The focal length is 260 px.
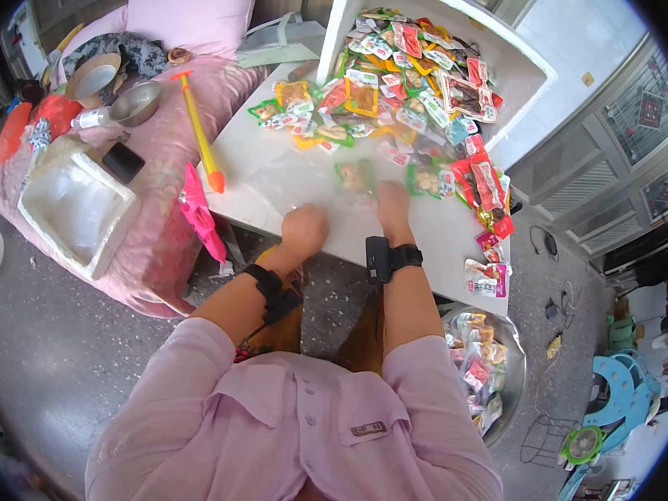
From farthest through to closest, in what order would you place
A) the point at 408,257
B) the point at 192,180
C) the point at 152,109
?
1. the point at 152,109
2. the point at 192,180
3. the point at 408,257

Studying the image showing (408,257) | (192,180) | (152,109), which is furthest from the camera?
(152,109)

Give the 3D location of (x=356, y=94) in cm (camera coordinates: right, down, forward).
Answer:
(5.7, -37.4, 52.9)

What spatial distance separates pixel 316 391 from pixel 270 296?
159 mm

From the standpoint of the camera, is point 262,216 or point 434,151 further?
point 434,151

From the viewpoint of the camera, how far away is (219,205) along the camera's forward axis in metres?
0.454

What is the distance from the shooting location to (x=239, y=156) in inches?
19.48

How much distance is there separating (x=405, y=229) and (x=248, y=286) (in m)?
0.265

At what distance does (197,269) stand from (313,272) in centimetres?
42.9

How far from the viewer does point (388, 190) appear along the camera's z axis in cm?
46.3

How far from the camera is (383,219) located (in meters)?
0.437

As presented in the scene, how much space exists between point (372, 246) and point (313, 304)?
0.548 m

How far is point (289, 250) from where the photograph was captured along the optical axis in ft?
1.328

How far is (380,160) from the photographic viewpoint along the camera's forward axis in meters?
0.551

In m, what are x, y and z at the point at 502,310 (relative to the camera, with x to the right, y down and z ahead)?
(0.427, 0.149, 0.531)

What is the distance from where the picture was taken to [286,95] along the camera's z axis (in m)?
0.543

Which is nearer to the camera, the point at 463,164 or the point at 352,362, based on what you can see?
the point at 352,362

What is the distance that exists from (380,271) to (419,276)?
0.062 m

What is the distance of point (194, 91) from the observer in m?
0.575

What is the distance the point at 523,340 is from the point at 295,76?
1301 millimetres

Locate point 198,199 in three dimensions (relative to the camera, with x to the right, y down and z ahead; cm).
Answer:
(-26.6, -10.1, 44.7)

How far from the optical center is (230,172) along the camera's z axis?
1.578ft
